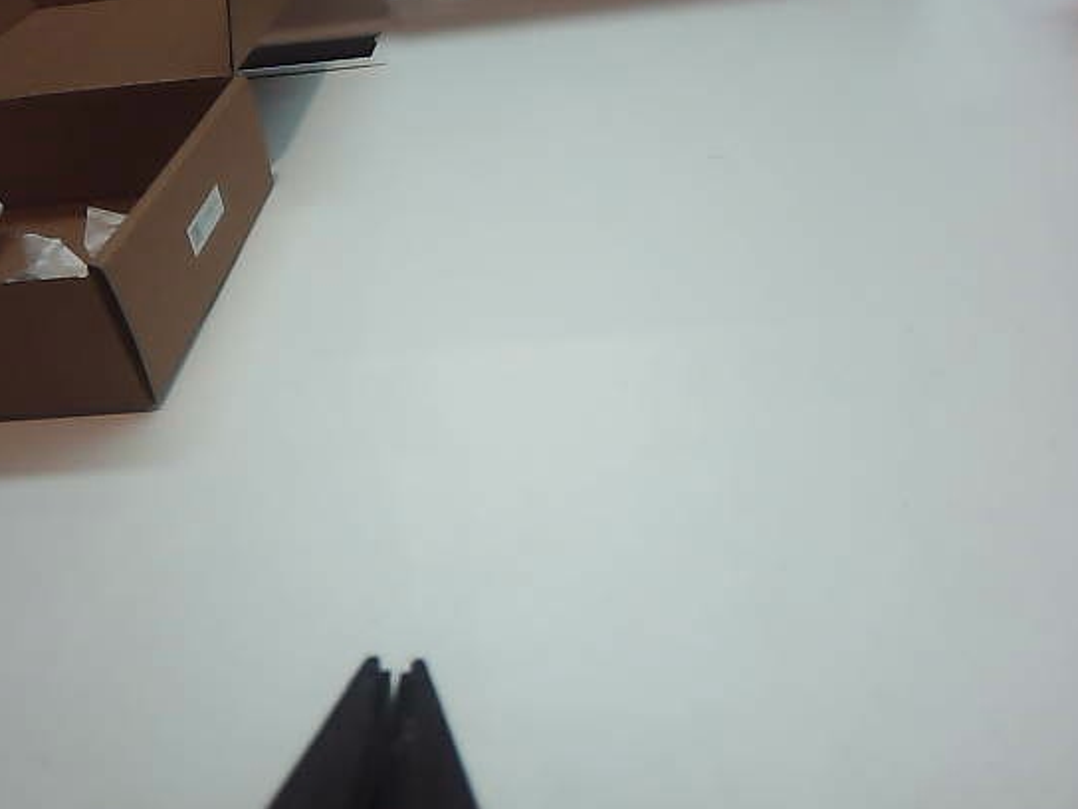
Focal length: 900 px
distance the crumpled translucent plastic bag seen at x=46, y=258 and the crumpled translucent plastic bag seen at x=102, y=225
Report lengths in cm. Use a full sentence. A string stretched from the crumpled translucent plastic bag seen at x=46, y=258 to the crumpled translucent plastic bag seen at x=102, y=225 would measure 3.2 centimetres.
